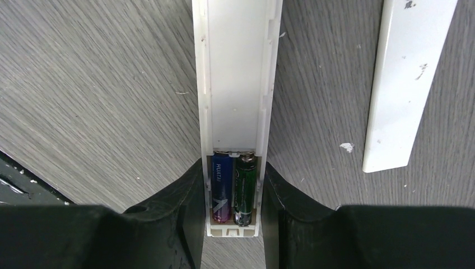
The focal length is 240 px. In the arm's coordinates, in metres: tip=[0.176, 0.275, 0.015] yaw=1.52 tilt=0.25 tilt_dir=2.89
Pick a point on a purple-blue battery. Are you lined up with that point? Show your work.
Purple-blue battery: at (222, 161)
Where the gripper would land: (233, 162)
Offset right in the picture ≈ -0.006 m
Offset up in the picture ≈ 0.026 m
Picture right, in the arm's axes = (cos(yaw), sin(yaw)) = (cos(1.52), sin(1.52)) = (0.051, 0.999)
Picture up, in the arm's axes = (-sin(yaw), cos(yaw)) = (-0.999, 0.051)
Move = offset right · picture right + offset up · picture up = -0.006 · (0.051, 0.999) + 0.026 · (-0.999, 0.051) = (-0.026, -0.005) m
New position = tip + move = (0.176, 0.275) + (-0.026, -0.005) = (0.150, 0.270) m
Distance to move = √((-0.026)² + (-0.005)²) = 0.026 m
Lined up (within 0.02 m)? 0.026 ≥ 0.02, so no
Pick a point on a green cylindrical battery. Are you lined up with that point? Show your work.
Green cylindrical battery: at (246, 162)
Where the gripper would land: (233, 162)
Offset right in the picture ≈ 0.006 m
Offset up in the picture ≈ 0.026 m
Picture right, in the arm's axes = (cos(yaw), sin(yaw)) = (cos(1.52), sin(1.52)) = (0.051, 0.999)
Picture up, in the arm's axes = (-sin(yaw), cos(yaw)) = (-0.999, 0.051)
Move = offset right · picture right + offset up · picture up = 0.006 · (0.051, 0.999) + 0.026 · (-0.999, 0.051) = (-0.026, 0.007) m
New position = tip + move = (0.176, 0.275) + (-0.026, 0.007) = (0.150, 0.282) m
Distance to move = √((-0.026)² + 0.007²) = 0.027 m
Lined up (within 0.02 m)? 0.027 ≥ 0.02, so no
